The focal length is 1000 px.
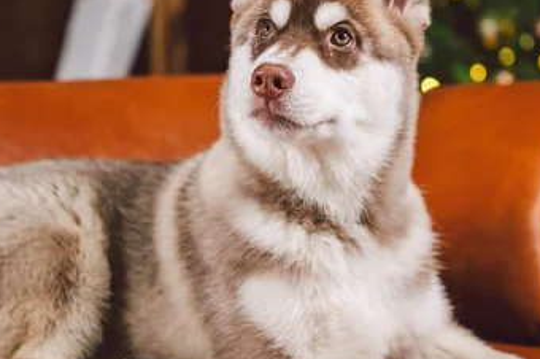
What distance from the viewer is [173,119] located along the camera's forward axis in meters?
2.32

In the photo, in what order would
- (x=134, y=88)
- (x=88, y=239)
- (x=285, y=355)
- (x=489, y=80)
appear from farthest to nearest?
(x=489, y=80)
(x=134, y=88)
(x=88, y=239)
(x=285, y=355)

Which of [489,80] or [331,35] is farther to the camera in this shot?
[489,80]

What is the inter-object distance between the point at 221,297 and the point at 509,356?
50 centimetres

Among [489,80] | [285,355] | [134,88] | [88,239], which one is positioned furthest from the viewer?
[489,80]

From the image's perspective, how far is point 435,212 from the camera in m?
2.06

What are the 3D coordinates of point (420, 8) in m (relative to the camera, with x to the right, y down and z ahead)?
(0.28, -0.31, 1.82)

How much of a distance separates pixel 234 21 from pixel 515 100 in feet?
2.25

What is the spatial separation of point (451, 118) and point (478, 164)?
0.60ft

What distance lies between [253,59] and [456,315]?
0.71 metres

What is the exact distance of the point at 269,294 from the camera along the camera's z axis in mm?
1615

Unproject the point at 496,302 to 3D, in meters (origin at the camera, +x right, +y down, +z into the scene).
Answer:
(0.45, 0.24, 1.98)

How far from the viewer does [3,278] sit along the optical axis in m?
1.75

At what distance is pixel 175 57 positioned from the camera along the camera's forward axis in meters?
3.76

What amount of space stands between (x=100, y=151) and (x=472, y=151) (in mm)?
821

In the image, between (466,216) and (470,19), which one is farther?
(470,19)

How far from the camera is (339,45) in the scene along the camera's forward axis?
1682 mm

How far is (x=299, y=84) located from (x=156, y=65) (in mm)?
2246

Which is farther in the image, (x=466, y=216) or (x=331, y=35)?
(x=466, y=216)

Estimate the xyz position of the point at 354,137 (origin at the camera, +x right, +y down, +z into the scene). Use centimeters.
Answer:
(14, -7, 168)

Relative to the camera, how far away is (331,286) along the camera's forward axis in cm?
163

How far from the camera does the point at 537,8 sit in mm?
3774

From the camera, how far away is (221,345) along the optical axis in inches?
65.2
